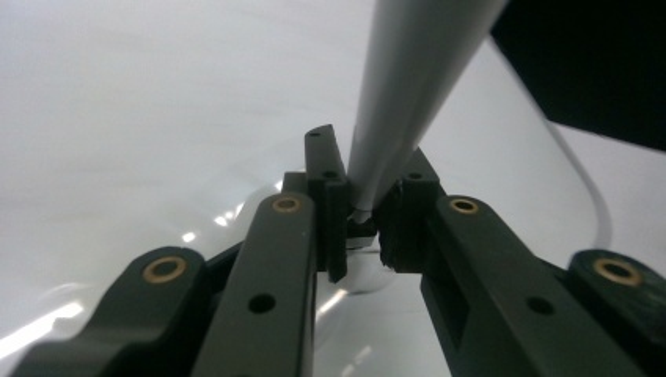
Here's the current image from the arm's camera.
Input: Camera distance of the surface at 495,135?
Output: 19.3 cm.
Input: Next, the distance between the surface at 269,55 and the surface at 18,234.
Output: It's about 9.8 cm.
Input: How much extra distance from the camera does the surface at 269,55 have compared with the surface at 333,340?
Output: The gap is 2.7 cm.
